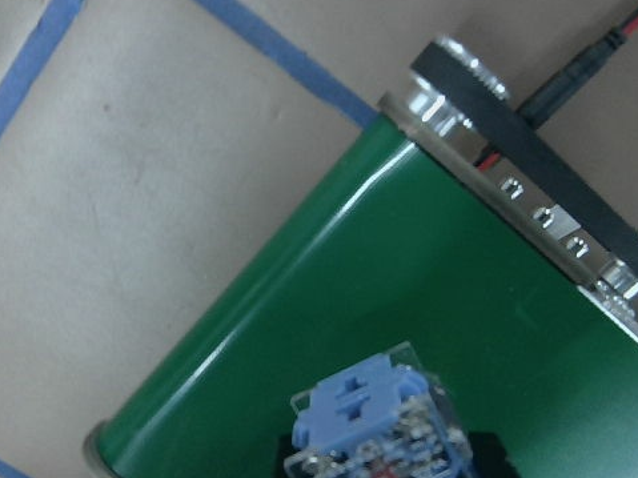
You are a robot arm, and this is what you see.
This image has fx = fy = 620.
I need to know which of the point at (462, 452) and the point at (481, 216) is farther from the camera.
the point at (481, 216)
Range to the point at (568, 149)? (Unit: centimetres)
24.2 cm
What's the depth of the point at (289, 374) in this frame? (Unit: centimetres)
19.4 cm
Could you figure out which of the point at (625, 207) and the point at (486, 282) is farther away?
the point at (625, 207)
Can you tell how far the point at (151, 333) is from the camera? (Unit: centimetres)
27.3 cm
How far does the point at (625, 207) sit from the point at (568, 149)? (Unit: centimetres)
3.5 cm
